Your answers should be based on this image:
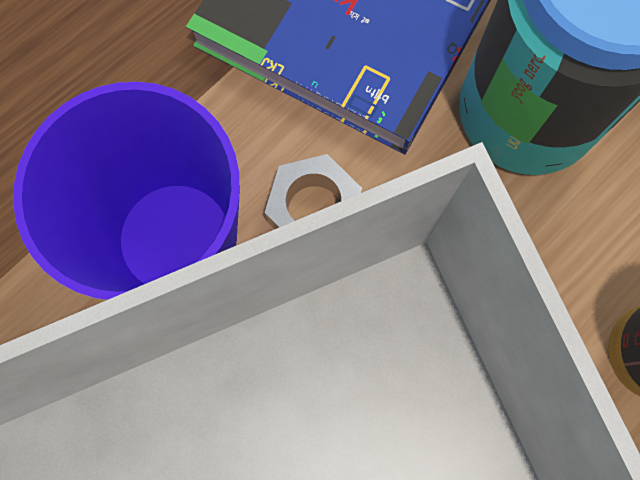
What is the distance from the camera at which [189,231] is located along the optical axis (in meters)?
0.343

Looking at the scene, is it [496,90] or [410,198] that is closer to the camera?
[410,198]

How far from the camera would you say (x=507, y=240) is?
0.744 feet

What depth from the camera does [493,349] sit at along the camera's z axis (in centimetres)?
30.1

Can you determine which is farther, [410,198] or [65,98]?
[65,98]

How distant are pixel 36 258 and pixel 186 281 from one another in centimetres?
6.9

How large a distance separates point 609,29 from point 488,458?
7.25 inches

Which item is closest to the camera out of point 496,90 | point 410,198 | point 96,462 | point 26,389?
point 410,198

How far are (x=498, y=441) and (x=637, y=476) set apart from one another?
11.8 centimetres

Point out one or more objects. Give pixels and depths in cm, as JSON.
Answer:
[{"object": "cup", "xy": [126, 188], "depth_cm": 33.1}]

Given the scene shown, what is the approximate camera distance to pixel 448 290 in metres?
0.336

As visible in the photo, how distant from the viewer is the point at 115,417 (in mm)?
326

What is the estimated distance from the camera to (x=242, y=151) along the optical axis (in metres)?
0.355

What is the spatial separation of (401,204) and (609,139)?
163mm

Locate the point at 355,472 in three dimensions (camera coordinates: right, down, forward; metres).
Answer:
(0.015, 0.100, 0.320)

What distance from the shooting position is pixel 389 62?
34.2cm

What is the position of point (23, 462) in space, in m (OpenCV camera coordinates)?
(-0.129, 0.097, 0.323)

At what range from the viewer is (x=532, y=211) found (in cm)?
34.6
